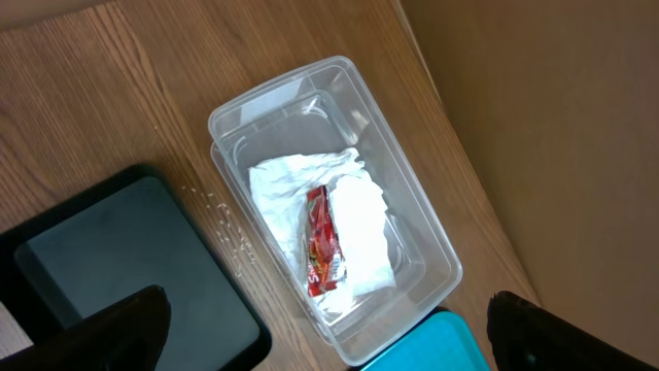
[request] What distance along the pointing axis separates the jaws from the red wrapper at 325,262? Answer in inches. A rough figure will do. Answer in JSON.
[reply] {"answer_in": 10}
